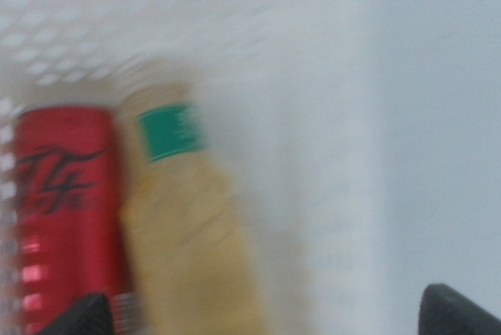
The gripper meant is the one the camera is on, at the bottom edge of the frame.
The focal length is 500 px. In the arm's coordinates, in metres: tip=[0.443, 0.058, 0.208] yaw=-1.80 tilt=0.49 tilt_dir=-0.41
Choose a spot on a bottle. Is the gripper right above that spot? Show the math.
Bottle: at (208, 325)
Where the gripper would land: (236, 293)
Offset right in the picture ~ -0.013 m
Offset up in the picture ~ -0.014 m
Picture right, in the arm's axes = (cos(yaw), sin(yaw)) = (cos(-1.80), sin(-1.80)) = (-0.227, -0.974)
Picture up, in the arm's axes = (-sin(yaw), cos(yaw)) = (0.974, -0.227)
Move = offset right * picture right + offset up * picture up = -0.013 * (-0.227, -0.974) + (-0.014) * (0.974, -0.227) = (-0.011, 0.016) m
Goal = tip + move = (0.443, 0.058) + (-0.011, 0.016) = (0.432, 0.074) m
Distance to move = sqrt((-0.011)**2 + 0.016**2) = 0.019 m
Lined up (within 0.02 m)? 0.019 < 0.02, so yes
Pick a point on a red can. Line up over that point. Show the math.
Red can: at (67, 167)
Where the gripper would land: (236, 293)
Offset right in the picture ~ -0.083 m
Offset up in the picture ~ 0.066 m
Picture right, in the arm's axes = (cos(yaw), sin(yaw)) = (cos(-1.80), sin(-1.80)) = (-0.227, -0.974)
Picture up, in the arm's axes = (-sin(yaw), cos(yaw)) = (0.974, -0.227)
Move = offset right * picture right + offset up * picture up = -0.083 * (-0.227, -0.974) + 0.066 * (0.974, -0.227) = (0.083, 0.066) m
Goal = tip + move = (0.443, 0.058) + (0.083, 0.066) = (0.526, 0.124) m
Distance to move = sqrt(0.083**2 + 0.066**2) = 0.106 m
Lined up to begin with (within 0.02 m)? 0.106 >= 0.02, so no
